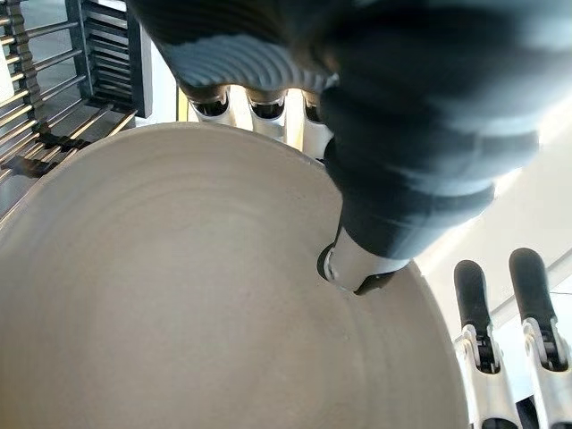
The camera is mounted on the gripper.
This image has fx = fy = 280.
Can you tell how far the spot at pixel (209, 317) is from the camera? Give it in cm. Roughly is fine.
14 centimetres
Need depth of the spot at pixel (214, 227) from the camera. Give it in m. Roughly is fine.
0.14 metres
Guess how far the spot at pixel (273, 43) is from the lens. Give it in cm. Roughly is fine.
6 centimetres
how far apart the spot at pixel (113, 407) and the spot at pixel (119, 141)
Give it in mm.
120 millimetres
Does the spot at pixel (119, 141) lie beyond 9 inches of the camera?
Nope
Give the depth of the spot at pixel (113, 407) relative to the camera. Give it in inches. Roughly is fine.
5 inches
